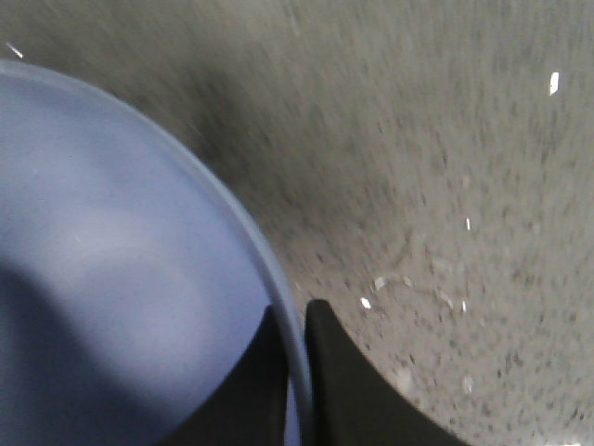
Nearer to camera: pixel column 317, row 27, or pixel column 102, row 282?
pixel column 102, row 282
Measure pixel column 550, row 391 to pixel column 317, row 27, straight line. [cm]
21.5
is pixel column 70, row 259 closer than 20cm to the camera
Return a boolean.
true
